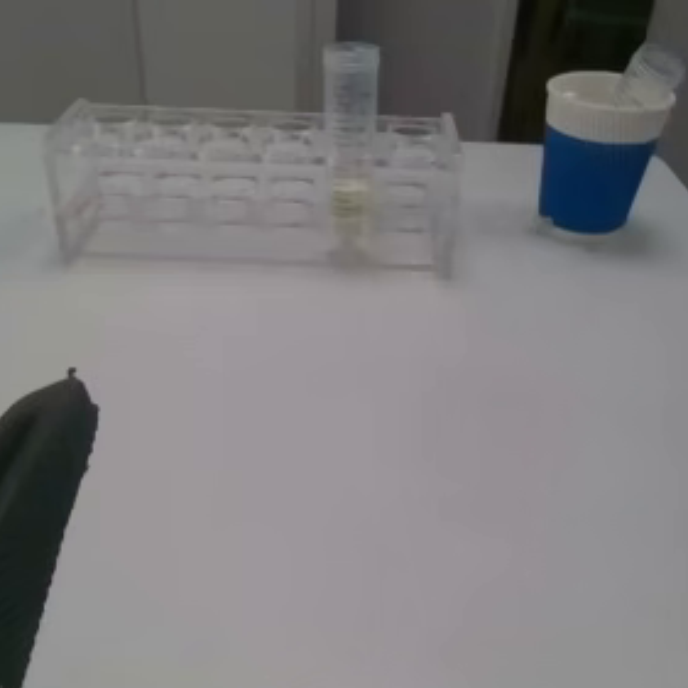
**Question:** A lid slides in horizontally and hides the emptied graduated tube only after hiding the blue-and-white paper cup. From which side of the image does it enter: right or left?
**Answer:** right

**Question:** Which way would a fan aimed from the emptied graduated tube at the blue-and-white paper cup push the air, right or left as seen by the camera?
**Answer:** right

